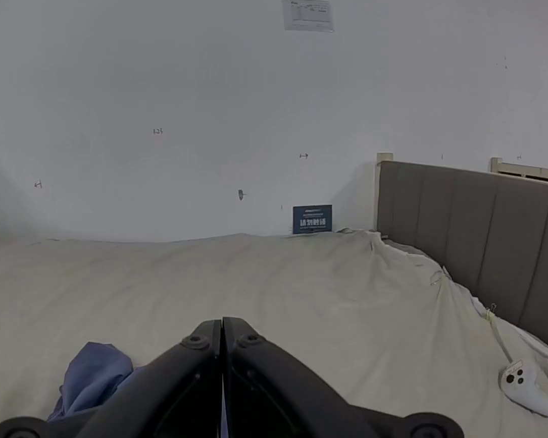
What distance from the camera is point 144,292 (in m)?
0.675

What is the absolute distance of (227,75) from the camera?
1066mm

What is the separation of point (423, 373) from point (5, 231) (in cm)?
178.1

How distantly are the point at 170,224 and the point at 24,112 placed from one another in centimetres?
93.5

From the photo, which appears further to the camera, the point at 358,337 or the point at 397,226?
the point at 397,226

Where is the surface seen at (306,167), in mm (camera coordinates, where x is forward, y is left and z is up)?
(1204, -142, 215)

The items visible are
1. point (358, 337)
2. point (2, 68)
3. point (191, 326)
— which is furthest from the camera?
point (2, 68)

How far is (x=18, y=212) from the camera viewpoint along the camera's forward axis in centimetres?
104.6

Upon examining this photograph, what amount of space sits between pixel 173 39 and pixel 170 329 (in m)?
1.101

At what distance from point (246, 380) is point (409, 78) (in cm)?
146.3

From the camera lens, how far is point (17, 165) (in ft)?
3.265

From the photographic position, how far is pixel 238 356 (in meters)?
0.080

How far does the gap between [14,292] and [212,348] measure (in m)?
0.856

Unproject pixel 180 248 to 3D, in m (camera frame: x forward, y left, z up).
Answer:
(1.014, 0.341, -0.110)

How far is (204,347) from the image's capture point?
0.273ft

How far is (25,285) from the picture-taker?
23.72 inches

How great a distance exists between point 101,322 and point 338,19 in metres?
1.415

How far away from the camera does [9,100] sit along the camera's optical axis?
35.74 inches

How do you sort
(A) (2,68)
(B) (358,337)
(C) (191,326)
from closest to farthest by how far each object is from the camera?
(B) (358,337) < (C) (191,326) < (A) (2,68)

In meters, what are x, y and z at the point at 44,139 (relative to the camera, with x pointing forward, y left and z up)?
(0.995, 1.049, 0.358)

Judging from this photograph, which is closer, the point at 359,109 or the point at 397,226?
the point at 397,226

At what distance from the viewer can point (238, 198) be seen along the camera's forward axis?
119.2cm

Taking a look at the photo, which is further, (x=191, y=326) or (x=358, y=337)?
(x=191, y=326)
